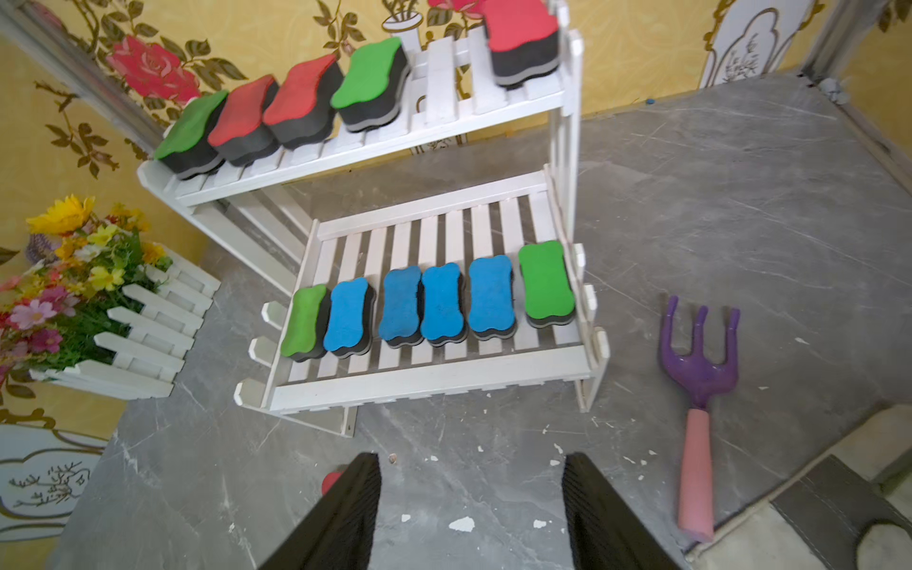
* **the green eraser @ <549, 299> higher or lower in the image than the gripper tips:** Higher
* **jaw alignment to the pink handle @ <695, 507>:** 0.20m right, 0.19m down
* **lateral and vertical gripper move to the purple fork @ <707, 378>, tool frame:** 0.25m right, 0.14m down
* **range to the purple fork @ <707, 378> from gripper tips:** 0.35m
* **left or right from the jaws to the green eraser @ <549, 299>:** Right
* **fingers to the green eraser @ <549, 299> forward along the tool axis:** 0.16m
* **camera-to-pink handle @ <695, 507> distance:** 0.28m
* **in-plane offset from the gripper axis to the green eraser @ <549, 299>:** 0.07m right, 0.04m down
